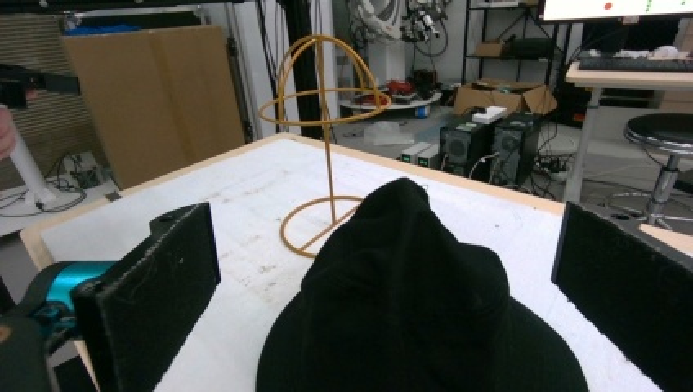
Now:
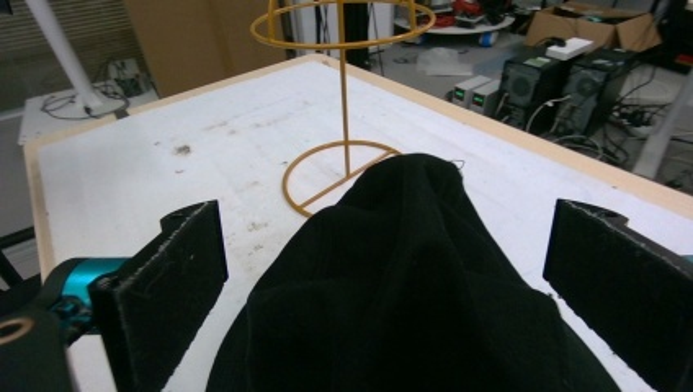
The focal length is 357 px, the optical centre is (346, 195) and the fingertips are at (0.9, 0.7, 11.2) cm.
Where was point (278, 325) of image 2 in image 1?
[337, 281]
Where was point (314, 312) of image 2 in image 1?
[361, 265]
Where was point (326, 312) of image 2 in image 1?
[369, 262]
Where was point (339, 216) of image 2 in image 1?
[354, 224]
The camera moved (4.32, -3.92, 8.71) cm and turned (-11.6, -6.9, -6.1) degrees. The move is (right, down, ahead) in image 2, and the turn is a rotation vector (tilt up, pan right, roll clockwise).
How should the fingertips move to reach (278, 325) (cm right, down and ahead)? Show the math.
Match in image 1: (337, 281)
Lens distortion: small
With the camera's turn undone = (337, 281) rotated by (11.6, 6.9, 6.1) degrees = (375, 208)
Shift in y = 208 − 325 = -117 px
Pixels from centre = 208 − 195 = 13 px
Depth = (focal length × move down − pixels from centre × move ahead) ÷ shift = (357 × (-3.92) − 13 × 8.71) ÷ (-117) = (-1399.44 − 113.23) ÷ (-117) = -1512.67 ÷ (-117) = 12.9 cm
Right of the camera = (x − centre x) × depth ÷ focal length = (278 − 346) × 12.9 ÷ 357 = -2.5 cm
Down from the camera = (y − centre y) × depth ÷ focal length = (325 − 195) × 12.9 ÷ 357 = 4.7 cm
From the fingertips = (right, down, depth) − fingertips = (-2.5, 4.7, 12.9) − (0.9, 0.7, 11.2) = (-3.4, 4.0, 1.7) cm
Between the fingers? no
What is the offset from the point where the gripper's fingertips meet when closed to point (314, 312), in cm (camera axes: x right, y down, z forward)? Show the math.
Match in image 1: (361, 265)
Lens distortion: small
With the camera's turn undone = (361, 265) rotated by (11.6, 6.9, 6.1) degrees = (400, 196)
Shift in y = 196 − 312 = -116 px
Pixels from centre = 196 − 195 = 1 px
Depth = (focal length × move down − pixels from centre × move ahead) ÷ shift = (357 × (-3.92) − 1 × 8.71) ÷ (-116) = (-1399.44 − 8.71) ÷ (-116) = -1408.15 ÷ (-116) = 12.1 cm
Right of the camera = (x − centre x) × depth ÷ focal length = (314 − 346) × 12.1 ÷ 357 = -1.1 cm
Down from the camera = (y − centre y) × depth ÷ focal length = (312 − 195) × 12.1 ÷ 357 = 4.0 cm
From the fingertips = (right, down, depth) − fingertips = (-1.1, 4.0, 12.1) − (0.9, 0.7, 11.2) = (-2.0, 3.3, 0.9) cm
Between the fingers? no
